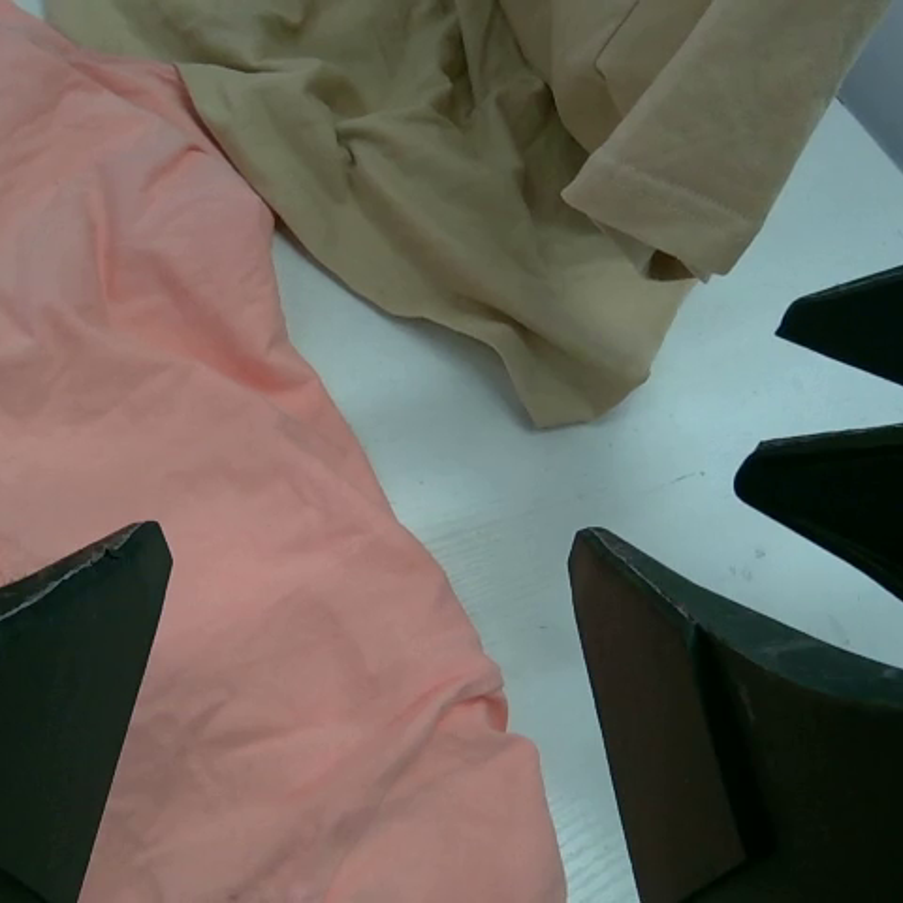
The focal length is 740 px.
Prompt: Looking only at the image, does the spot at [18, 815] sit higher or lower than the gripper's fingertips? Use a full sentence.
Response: The spot at [18, 815] is lower in the image.

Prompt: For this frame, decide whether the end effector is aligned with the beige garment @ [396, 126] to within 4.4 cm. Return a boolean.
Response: False

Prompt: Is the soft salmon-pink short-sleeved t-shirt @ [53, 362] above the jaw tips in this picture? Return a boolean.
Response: True.

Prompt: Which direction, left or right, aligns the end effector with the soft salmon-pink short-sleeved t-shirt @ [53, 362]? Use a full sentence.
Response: From the hand's current position, the soft salmon-pink short-sleeved t-shirt @ [53, 362] is to the left.

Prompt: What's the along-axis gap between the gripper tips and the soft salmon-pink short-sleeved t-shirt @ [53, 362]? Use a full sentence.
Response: Along the gripper's pointing direction, the soft salmon-pink short-sleeved t-shirt @ [53, 362] lies ahead of the fingertips by 13.2 cm.

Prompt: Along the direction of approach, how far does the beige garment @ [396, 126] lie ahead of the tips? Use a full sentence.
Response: Along the gripper's pointing direction, the beige garment @ [396, 126] lies ahead of the fingertips by 30.6 cm.

